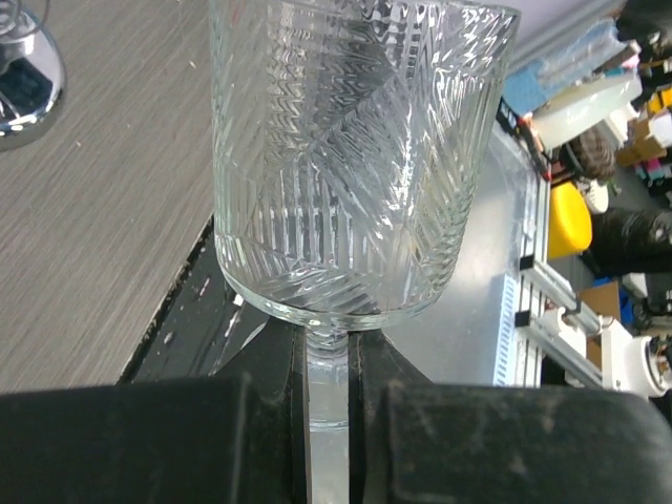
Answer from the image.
- Is pixel (382,167) nearer than 2 inches to the camera or not? Reply YES or NO.
- NO.
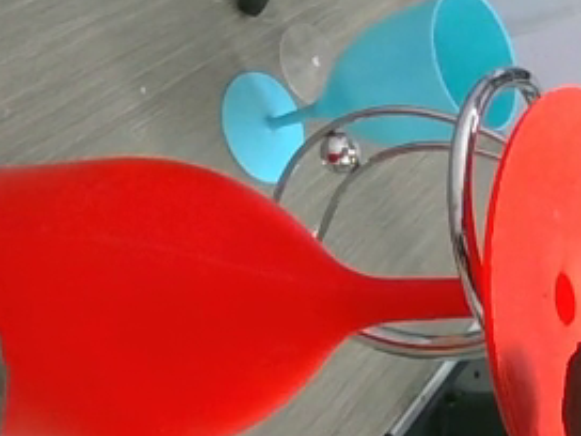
- Is pixel (218,325) nearer than 14 inches to the camera or not? Reply YES or NO.
- YES.
